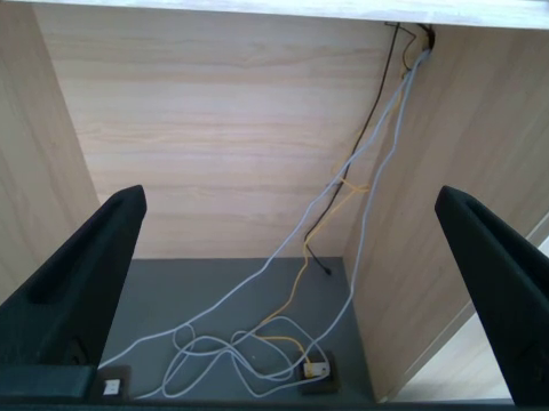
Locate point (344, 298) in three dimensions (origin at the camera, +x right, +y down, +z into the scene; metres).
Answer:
(0.205, 0.277, 1.134)

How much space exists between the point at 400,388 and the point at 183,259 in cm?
68.5

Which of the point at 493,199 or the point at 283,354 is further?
the point at 283,354

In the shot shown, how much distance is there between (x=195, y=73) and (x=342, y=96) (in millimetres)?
313

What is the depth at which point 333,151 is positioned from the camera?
0.94 metres

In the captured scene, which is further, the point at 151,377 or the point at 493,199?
the point at 151,377

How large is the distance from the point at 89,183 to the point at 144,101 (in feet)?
0.85

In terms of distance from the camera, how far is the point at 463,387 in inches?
33.57

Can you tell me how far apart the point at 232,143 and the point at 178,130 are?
12.4cm

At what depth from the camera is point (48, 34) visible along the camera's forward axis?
2.320 ft

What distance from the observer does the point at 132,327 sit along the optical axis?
40.39 inches

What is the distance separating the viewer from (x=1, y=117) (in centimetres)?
59.1

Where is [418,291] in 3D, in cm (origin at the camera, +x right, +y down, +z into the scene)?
(28.7, 17.5, 78.0)

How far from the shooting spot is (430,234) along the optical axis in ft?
2.42

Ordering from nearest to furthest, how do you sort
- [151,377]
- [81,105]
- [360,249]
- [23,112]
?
1. [23,112]
2. [81,105]
3. [151,377]
4. [360,249]

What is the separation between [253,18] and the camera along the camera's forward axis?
0.74 meters

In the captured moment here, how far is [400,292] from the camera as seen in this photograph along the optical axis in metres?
0.85

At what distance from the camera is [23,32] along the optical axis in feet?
2.14

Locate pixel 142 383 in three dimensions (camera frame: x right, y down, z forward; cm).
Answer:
(-32.9, 44.5, 95.0)

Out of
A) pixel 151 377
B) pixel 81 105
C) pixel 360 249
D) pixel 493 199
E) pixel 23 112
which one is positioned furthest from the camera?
pixel 360 249

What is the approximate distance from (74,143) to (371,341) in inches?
33.72

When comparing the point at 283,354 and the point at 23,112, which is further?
the point at 283,354

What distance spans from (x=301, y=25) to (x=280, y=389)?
836mm
